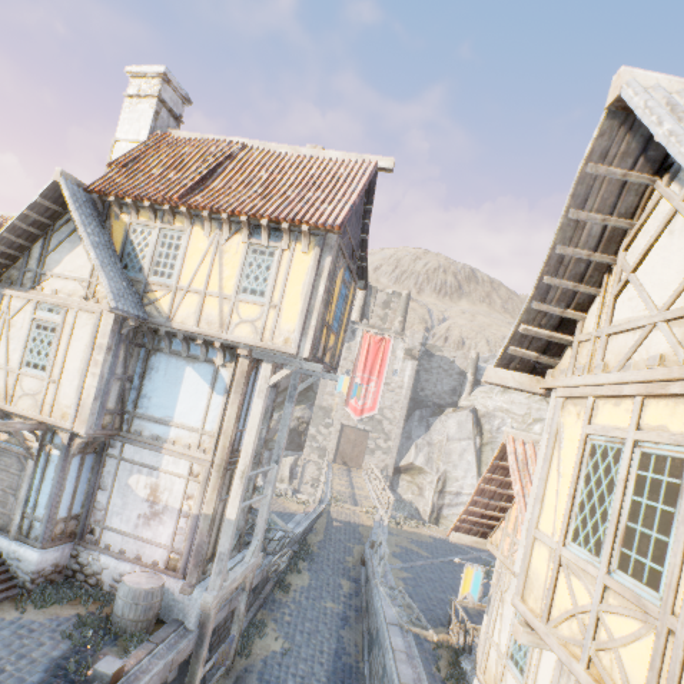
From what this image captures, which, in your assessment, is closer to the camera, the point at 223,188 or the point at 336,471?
the point at 223,188

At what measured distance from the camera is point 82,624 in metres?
9.29

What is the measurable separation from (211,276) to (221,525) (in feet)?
22.4

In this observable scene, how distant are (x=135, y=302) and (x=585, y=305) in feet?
31.7

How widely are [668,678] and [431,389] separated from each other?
1812 inches

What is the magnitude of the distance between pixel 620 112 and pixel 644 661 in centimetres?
526

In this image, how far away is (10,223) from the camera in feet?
37.3

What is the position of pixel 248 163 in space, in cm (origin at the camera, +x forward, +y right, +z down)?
(1317, -265, -491)

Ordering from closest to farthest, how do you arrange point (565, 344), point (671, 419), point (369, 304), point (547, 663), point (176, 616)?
point (671, 419)
point (565, 344)
point (547, 663)
point (176, 616)
point (369, 304)

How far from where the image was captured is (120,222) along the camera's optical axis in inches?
470

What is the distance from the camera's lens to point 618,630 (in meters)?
4.06

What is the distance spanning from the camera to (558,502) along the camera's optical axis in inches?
221

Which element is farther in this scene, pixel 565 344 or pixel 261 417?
pixel 261 417

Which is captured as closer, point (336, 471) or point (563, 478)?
point (563, 478)

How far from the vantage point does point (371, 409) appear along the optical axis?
149 feet

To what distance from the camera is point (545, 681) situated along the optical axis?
26.3ft

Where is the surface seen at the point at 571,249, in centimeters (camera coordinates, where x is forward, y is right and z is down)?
(580, 278, -109)

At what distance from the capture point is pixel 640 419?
15.1 feet

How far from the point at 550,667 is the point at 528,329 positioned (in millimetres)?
6459

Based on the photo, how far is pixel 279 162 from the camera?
1330 centimetres

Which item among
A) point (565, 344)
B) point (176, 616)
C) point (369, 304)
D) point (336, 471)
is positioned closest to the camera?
point (565, 344)

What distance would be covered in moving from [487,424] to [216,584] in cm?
3929

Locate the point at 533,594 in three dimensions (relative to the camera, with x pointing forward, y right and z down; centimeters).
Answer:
(564, 241, 322)
